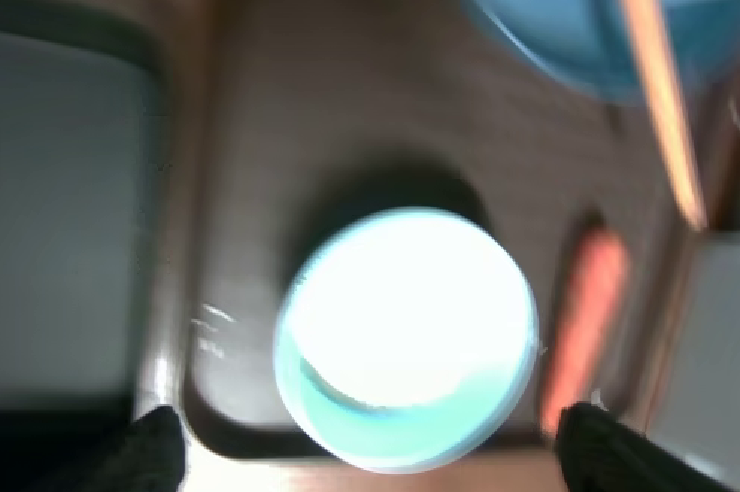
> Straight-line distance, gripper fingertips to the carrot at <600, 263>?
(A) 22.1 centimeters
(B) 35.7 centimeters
A
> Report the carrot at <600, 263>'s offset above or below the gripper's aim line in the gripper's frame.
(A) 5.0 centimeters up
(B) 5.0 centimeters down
B
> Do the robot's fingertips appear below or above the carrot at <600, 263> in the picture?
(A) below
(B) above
A
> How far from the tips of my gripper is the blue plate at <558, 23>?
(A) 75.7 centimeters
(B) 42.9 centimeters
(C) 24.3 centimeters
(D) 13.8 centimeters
C
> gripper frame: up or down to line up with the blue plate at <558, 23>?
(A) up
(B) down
A
